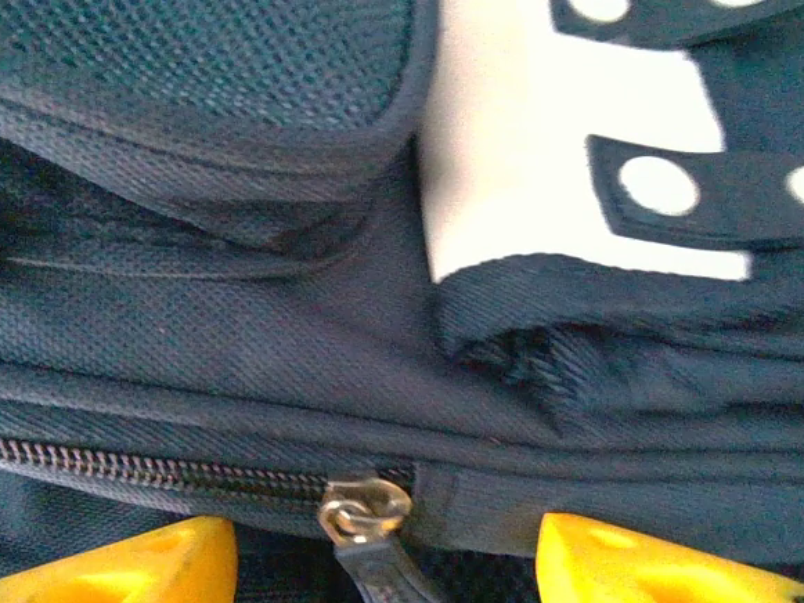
gripper-frame offset to the zipper at <119, 469>? Answer: Left 1.5 inches, up 0.9 inches and back 0.3 inches.
